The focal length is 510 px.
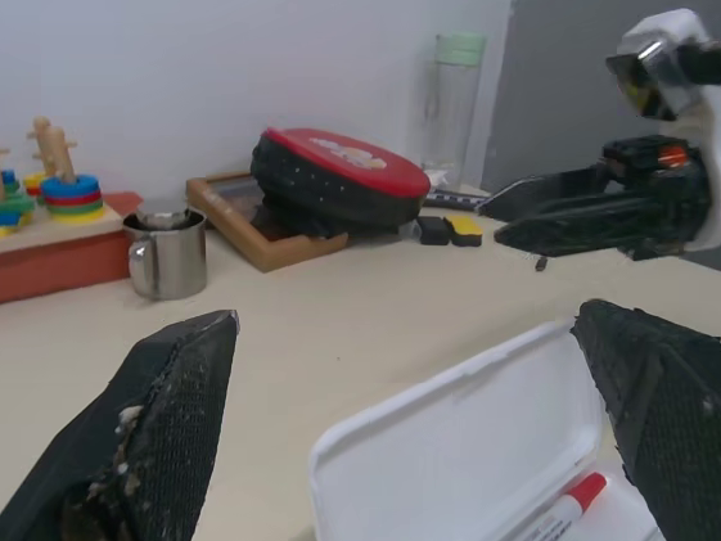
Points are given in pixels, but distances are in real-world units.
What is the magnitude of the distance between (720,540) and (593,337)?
0.040m

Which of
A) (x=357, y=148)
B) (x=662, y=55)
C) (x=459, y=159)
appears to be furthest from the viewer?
(x=459, y=159)

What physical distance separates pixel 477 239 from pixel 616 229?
402 millimetres

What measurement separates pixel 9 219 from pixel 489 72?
80.1cm

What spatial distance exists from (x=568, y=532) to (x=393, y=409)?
14.2 centimetres

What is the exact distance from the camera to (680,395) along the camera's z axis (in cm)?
7.0

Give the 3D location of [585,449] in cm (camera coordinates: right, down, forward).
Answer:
(13.4, 10.7, 29.6)

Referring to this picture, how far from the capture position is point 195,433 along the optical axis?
7.8cm

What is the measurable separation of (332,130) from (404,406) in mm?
629

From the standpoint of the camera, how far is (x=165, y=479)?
0.066m

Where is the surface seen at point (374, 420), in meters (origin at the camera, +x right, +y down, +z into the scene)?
(0.006, 0.061, 0.205)

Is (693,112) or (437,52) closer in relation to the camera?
(693,112)

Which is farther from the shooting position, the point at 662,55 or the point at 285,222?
the point at 285,222

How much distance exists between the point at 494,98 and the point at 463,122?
18.0cm

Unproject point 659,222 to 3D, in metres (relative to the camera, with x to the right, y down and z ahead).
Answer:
(0.147, -0.023, 0.246)

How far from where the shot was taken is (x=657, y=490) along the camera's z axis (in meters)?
0.075

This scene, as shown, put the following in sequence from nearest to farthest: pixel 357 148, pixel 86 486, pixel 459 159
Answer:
1. pixel 86 486
2. pixel 357 148
3. pixel 459 159

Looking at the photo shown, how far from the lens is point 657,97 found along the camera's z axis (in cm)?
23.4

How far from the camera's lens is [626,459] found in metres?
0.085

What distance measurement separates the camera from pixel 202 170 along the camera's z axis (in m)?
0.668

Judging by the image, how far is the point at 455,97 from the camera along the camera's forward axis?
0.808 metres

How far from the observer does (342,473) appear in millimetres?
198
